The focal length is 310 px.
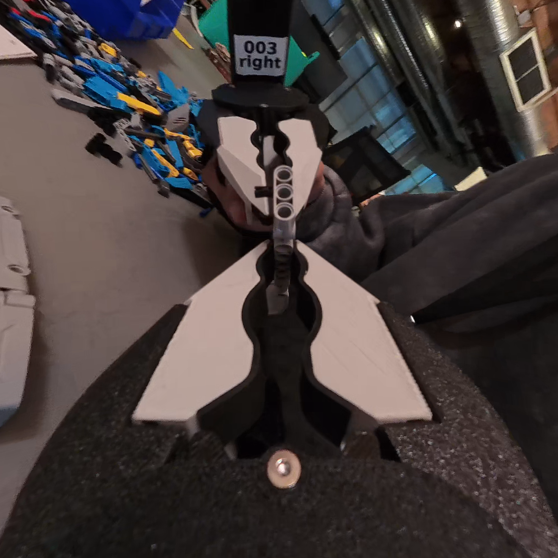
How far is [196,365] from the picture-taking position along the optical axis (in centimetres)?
7.6

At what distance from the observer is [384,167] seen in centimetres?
130.2

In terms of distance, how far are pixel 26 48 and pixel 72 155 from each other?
10.5cm

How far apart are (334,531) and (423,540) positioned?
1.3cm

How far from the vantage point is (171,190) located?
0.30m

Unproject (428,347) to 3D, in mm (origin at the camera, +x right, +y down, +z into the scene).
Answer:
(39, 18, 79)

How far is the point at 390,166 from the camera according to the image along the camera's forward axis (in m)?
1.29

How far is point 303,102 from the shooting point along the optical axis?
22.7 cm

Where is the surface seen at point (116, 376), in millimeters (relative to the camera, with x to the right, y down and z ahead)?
(-38, 23, 74)

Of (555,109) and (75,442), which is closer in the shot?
(75,442)

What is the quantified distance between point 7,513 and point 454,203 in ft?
1.45

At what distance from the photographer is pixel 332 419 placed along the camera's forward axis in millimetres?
72

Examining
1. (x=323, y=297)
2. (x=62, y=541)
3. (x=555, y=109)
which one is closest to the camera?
(x=62, y=541)

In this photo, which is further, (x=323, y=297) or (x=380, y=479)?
(x=323, y=297)

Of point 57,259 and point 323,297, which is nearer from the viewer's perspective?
point 323,297

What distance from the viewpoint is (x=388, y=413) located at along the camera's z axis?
0.06 metres

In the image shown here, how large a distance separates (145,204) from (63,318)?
0.13 meters

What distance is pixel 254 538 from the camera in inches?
1.77

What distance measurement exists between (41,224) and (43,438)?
11.1 cm

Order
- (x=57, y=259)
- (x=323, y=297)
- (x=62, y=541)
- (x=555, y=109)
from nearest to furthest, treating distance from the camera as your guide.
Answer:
1. (x=62, y=541)
2. (x=323, y=297)
3. (x=57, y=259)
4. (x=555, y=109)

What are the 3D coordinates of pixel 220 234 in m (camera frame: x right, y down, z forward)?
(-0.062, -0.049, 0.328)

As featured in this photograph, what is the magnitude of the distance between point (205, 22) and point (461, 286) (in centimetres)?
138.9

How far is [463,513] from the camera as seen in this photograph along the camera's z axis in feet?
0.15
